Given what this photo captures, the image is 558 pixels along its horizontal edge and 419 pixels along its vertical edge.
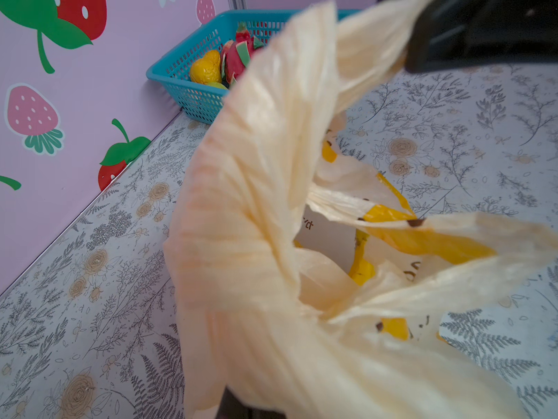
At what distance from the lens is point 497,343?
241mm

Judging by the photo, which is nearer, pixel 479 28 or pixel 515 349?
pixel 479 28

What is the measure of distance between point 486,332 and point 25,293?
612mm

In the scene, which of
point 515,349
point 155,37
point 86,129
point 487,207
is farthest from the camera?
point 155,37

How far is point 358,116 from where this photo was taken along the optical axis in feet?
1.458

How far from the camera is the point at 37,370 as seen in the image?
261 millimetres

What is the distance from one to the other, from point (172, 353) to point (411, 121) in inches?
18.77

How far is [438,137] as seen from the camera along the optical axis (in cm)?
39.2

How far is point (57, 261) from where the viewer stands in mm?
351

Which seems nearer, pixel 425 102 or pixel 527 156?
pixel 527 156

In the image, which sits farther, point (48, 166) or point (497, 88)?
point (497, 88)

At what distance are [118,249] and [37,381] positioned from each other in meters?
0.179

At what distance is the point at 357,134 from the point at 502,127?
0.193 m

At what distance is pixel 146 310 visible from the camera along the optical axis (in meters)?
0.291

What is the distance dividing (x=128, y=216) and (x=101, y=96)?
22.7 centimetres

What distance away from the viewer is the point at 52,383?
251 millimetres

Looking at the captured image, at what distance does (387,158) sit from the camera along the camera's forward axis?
1.251ft

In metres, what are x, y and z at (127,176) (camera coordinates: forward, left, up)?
(0.443, 0.308, 0.061)

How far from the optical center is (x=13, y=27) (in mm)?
300

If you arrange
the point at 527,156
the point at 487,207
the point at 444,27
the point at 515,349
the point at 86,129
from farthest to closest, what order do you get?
the point at 86,129, the point at 527,156, the point at 487,207, the point at 515,349, the point at 444,27

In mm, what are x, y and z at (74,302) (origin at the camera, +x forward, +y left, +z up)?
(307, 303, -129)

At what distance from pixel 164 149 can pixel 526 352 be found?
579mm

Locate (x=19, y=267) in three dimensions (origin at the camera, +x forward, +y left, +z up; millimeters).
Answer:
(361, 467, -97)
